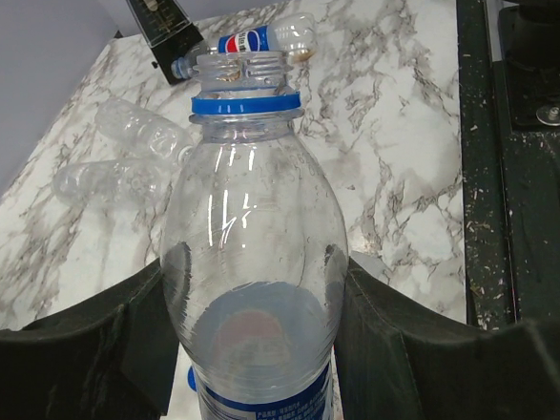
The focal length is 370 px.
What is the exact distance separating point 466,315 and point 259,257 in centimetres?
27.2

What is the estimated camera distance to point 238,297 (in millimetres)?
95

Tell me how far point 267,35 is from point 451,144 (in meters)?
0.293

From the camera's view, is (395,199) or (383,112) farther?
(383,112)

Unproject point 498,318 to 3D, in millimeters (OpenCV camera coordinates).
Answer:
(179, 89, 305)

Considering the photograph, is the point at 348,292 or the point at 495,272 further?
the point at 495,272

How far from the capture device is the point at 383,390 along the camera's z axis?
0.075 meters

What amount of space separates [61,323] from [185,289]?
3.1 cm

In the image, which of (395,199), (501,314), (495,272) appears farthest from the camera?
(395,199)

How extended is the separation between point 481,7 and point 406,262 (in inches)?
15.55

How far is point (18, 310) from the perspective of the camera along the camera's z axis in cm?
46.4

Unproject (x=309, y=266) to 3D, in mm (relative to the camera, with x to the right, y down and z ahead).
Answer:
(8, 15, 99)

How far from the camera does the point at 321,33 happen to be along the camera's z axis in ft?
1.896

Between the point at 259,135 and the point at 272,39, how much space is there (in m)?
0.484

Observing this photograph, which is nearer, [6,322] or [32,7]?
[6,322]

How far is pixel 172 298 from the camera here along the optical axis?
10.6 cm

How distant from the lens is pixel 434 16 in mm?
514

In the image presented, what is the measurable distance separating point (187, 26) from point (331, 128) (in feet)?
1.013

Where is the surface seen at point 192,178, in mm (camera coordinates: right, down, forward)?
(-23, -8, 99)

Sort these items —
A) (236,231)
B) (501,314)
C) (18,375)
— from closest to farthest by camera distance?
(18,375) < (236,231) < (501,314)

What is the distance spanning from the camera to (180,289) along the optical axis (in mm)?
101

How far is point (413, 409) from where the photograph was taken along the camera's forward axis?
63 mm

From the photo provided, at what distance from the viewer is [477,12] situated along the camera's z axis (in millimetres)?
502
